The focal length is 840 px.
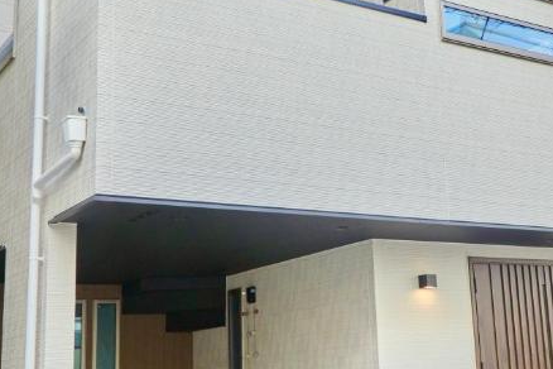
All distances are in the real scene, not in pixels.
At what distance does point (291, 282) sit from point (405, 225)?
1977mm

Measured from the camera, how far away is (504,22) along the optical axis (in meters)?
8.20

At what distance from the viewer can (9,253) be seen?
7541mm

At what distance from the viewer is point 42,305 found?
6589mm

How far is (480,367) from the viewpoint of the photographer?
804cm

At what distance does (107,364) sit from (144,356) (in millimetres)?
430

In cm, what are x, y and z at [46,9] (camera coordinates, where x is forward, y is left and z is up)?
(706, 186, 143)

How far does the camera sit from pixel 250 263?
8986mm

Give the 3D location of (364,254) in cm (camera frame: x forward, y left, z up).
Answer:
(774, -82, -65)

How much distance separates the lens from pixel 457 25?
781cm

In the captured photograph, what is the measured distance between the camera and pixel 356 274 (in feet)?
25.6

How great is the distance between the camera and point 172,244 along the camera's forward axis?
7.69 meters

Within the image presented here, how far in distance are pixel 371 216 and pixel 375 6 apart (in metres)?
1.86

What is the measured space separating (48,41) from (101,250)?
79.3 inches

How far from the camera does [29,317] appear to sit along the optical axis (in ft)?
21.9

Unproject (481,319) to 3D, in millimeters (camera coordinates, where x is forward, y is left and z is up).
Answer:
(8184, -2045, -1339)
